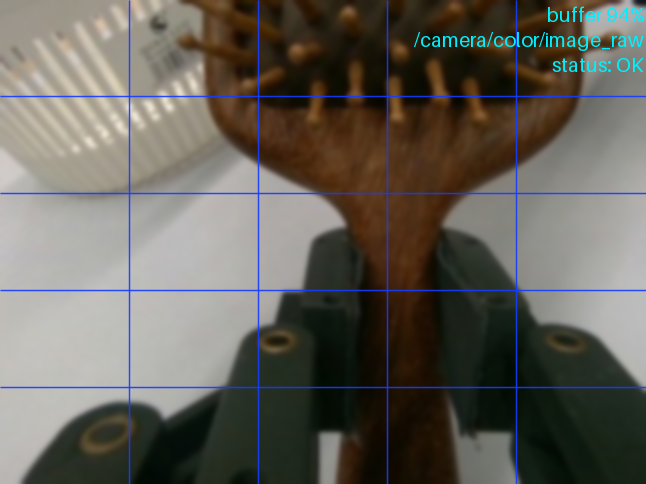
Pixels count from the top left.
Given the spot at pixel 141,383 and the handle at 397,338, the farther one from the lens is the spot at pixel 141,383.
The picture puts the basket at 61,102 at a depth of 8.2 inches.
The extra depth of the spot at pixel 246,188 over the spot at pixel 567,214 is 2.1 inches.
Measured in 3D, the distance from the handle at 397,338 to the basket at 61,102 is 7.7 inches.
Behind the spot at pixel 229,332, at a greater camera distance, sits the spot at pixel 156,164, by 2.4 inches.
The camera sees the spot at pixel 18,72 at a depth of 7.6 inches.
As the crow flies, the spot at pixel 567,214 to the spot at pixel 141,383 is 6.9 inches.
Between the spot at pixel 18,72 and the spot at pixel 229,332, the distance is 5.4 inches.
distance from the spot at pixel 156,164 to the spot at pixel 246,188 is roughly 2.0 inches
